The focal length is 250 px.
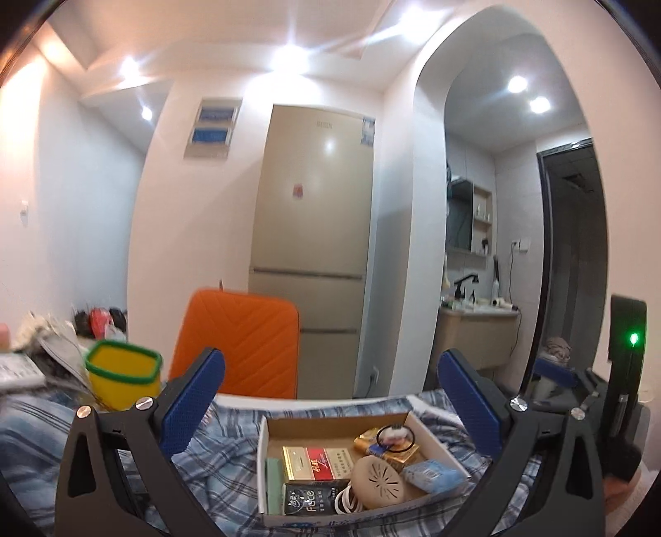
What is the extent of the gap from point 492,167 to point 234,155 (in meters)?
2.287

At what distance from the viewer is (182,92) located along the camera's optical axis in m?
1.308

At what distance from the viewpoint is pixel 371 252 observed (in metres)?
1.723

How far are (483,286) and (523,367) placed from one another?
2.623ft

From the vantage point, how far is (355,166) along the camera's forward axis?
3.662 ft

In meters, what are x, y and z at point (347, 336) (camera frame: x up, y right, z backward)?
(-0.278, 0.082, -1.142)

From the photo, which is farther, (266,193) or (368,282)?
(368,282)

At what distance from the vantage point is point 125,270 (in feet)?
8.180

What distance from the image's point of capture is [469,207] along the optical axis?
180.4cm

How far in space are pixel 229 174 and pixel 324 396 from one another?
4.666ft

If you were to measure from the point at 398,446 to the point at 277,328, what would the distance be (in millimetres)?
424

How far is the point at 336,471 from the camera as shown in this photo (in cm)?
24.0

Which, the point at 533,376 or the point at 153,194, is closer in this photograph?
the point at 153,194

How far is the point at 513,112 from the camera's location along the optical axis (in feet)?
4.199

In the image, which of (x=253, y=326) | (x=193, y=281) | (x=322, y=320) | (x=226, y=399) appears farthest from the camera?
(x=193, y=281)

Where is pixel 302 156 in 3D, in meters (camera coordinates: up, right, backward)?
(0.539, -0.124, -1.055)

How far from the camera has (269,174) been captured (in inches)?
40.45
